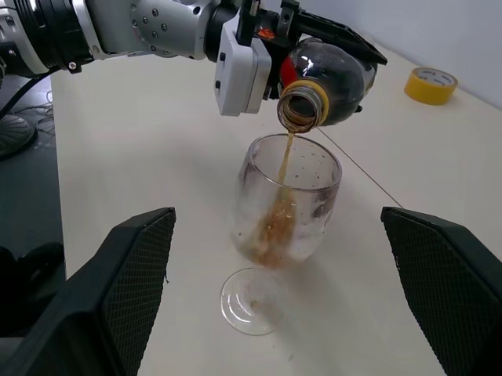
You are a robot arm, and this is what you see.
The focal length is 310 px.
Across, is the bottle bigger than 1 inch? Write 1 for yes and 0 for no. Answer: 1
What is the depth value of the bottle in inches? Answer: 7.0 inches
